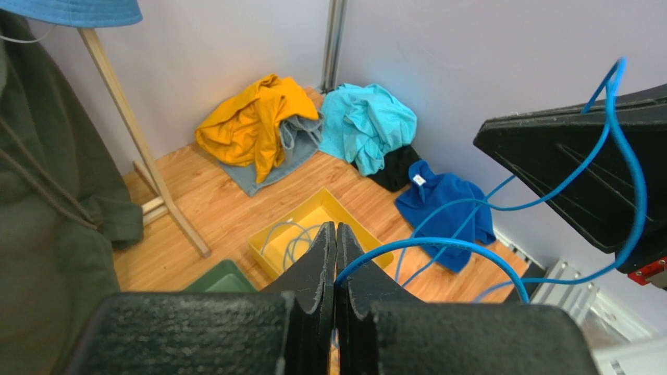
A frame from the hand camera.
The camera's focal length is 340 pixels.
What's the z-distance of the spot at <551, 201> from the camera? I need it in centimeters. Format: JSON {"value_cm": 16.0}
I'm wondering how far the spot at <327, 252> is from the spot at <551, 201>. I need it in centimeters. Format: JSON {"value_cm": 11.9}
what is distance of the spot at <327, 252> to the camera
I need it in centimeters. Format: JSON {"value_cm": 10.6}
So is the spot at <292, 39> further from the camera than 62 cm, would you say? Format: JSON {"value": true}
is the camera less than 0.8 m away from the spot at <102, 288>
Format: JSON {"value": true}
